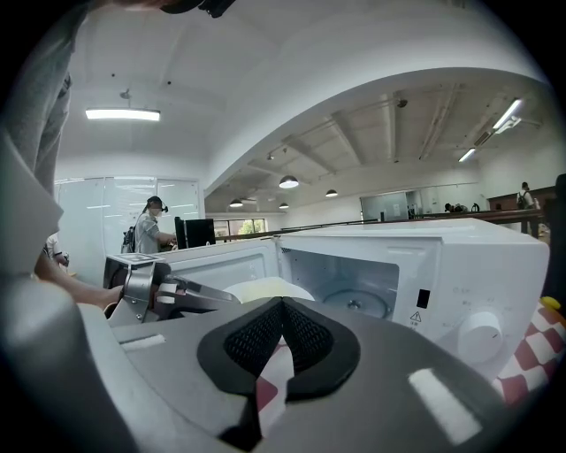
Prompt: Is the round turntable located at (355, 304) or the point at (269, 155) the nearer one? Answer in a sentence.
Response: In the depth comparison of the round turntable located at (355, 304) and the point at (269, 155), the closer one is the round turntable located at (355, 304).

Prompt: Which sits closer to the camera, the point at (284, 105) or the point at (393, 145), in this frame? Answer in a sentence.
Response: Between the point at (284, 105) and the point at (393, 145), the one more in the foreground is the point at (284, 105).

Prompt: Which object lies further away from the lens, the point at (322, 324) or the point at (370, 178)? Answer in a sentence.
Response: Of the pair the point at (322, 324) and the point at (370, 178), the one farther out is the point at (370, 178).

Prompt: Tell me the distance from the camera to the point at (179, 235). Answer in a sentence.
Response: In this image, the depth of the point at (179, 235) is roughly 1.05 meters.

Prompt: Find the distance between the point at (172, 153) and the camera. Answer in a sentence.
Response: The camera's distance to the point at (172, 153) comes out to 2.19 meters.

